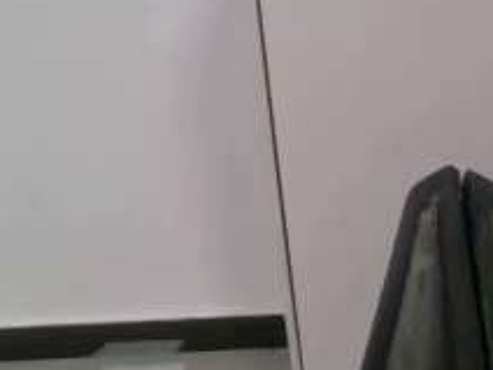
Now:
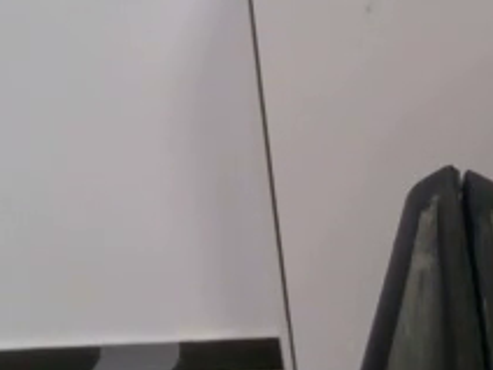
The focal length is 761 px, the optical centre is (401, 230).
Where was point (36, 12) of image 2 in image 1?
out of view
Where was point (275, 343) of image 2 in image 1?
[280, 320]
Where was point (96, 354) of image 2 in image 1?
[106, 332]
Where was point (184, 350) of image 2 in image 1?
[191, 327]
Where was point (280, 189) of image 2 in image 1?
[283, 155]
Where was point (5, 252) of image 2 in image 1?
[18, 230]
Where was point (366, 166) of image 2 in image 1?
[364, 132]
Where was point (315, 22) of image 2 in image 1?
out of view
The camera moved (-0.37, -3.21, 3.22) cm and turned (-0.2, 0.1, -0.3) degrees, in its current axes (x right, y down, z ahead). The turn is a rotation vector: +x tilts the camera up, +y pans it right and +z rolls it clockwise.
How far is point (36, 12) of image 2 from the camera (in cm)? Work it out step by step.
Match in image 1: out of view, so can't triangulate
Depth ≈ 72.1 cm
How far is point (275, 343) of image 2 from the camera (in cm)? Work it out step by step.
Match in image 1: (280, 320)
Lens distortion: small
Without the rotation = (280, 320) rotated by (0.2, -0.1, 0.3) degrees = (278, 317)
Shift in y = 317 − 343 = -26 px
Pixels from centre = 317 − 230 = 87 px
Depth = (focal length × move down − pixels from centre × move ahead) / shift = (761 × (-3.21) − 87 × 3.22) / (-26) = (-2442.81 − 280.14) / (-26) = -2722.95 / (-26) = 104.7 cm
